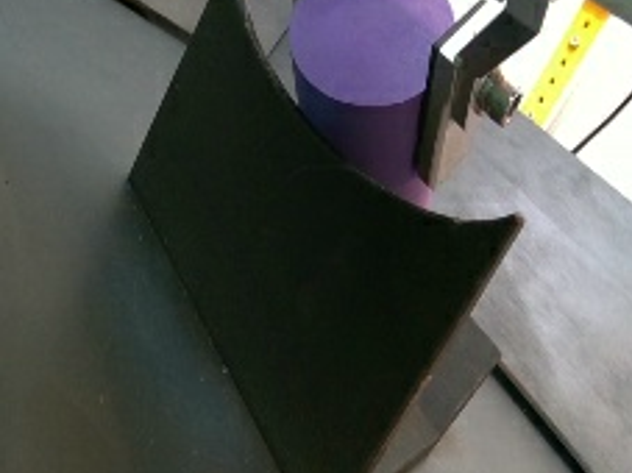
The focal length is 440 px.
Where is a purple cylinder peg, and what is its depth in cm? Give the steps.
Pixel: (363, 37)
Edges: (296, 69), (423, 85)
Apparent size = √((423 - 296)² + (85 - 69)²) = 128 px
Physical size ≈ 3.5 cm
Distance from the camera = focal length × physical size / apparent size = 440 × 3.5 / 128 = 12.0 cm
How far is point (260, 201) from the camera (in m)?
0.129
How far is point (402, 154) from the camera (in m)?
0.129
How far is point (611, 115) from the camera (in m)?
0.483
